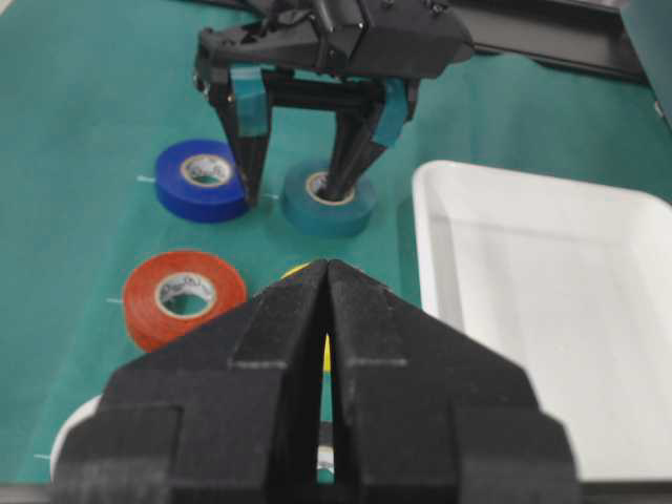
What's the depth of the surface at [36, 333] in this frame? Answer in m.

Maybe 0.403 meters.

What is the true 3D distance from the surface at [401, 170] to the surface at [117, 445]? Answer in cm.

They're about 52.2 centimeters apart.

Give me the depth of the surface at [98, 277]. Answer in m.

Its depth is about 0.439 meters.

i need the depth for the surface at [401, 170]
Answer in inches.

Its depth is about 22.6 inches.

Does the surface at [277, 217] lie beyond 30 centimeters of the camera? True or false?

true

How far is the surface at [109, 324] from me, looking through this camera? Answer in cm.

About 41.6 centimeters.

